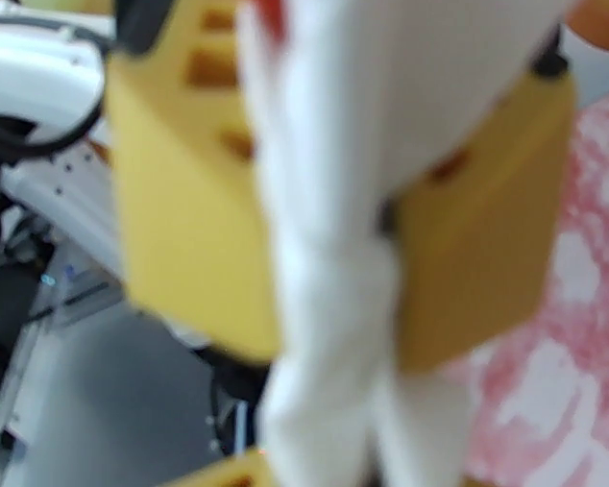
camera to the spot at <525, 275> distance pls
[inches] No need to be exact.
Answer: About 3 in from the camera.
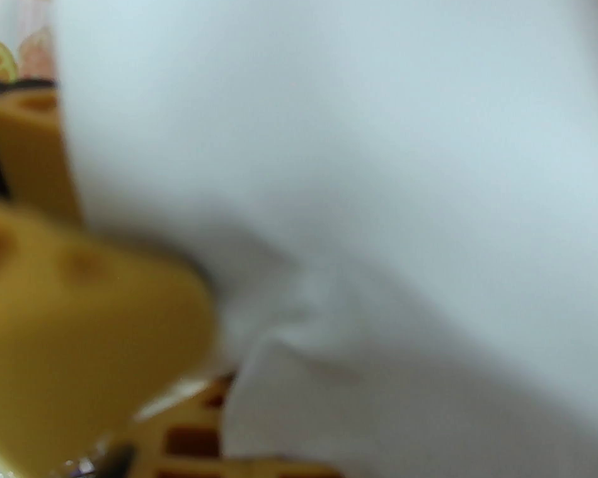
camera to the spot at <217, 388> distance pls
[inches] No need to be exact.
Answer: About 3 in from the camera.
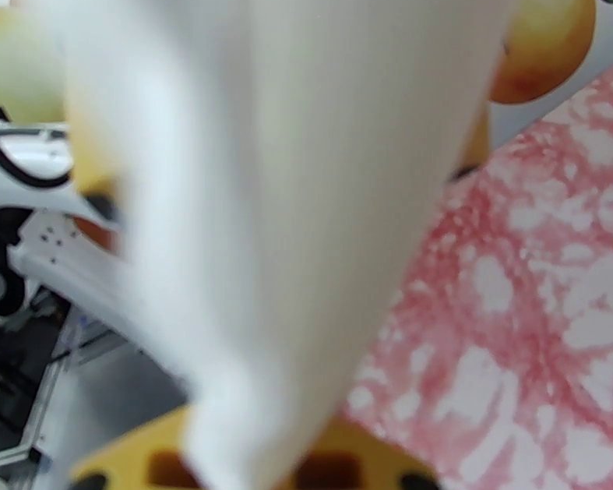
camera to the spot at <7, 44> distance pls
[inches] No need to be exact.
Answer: About 23 in from the camera.
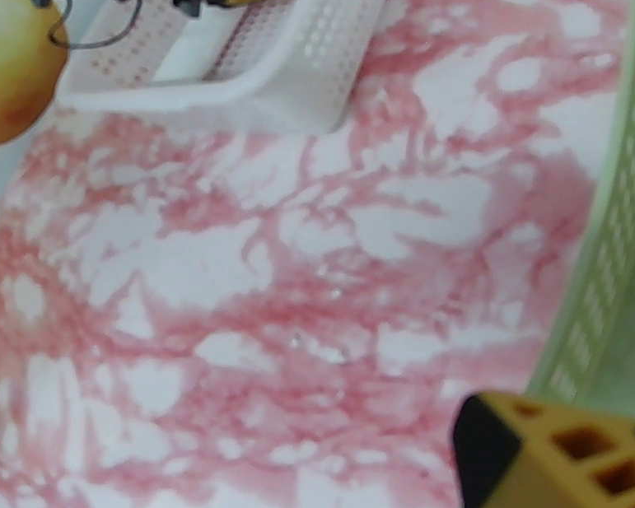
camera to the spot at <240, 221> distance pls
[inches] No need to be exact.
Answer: About 15 in from the camera.
